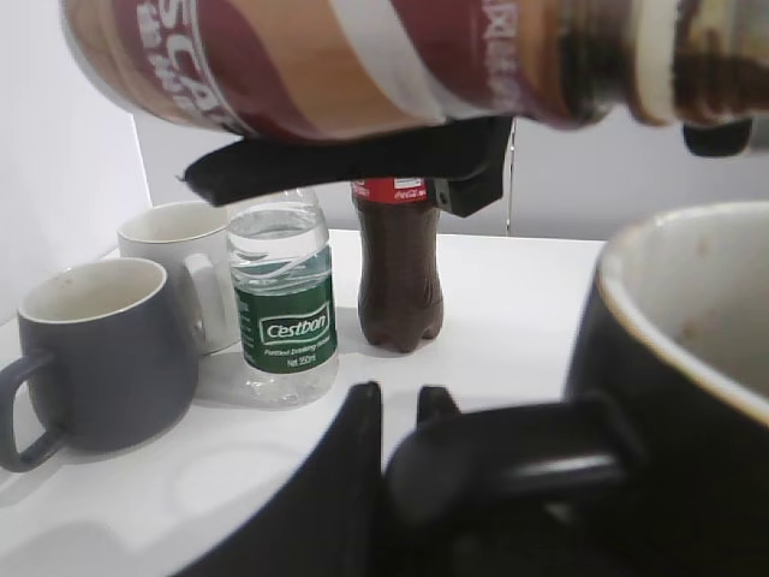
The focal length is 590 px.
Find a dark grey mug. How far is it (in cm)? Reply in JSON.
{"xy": [103, 354], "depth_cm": 30.9}
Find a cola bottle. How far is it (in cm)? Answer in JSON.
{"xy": [398, 263], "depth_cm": 39.4}
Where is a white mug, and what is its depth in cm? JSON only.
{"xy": [180, 259], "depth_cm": 38.6}
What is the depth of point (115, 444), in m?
0.330
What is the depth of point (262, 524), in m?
0.071
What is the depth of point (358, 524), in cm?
7.1
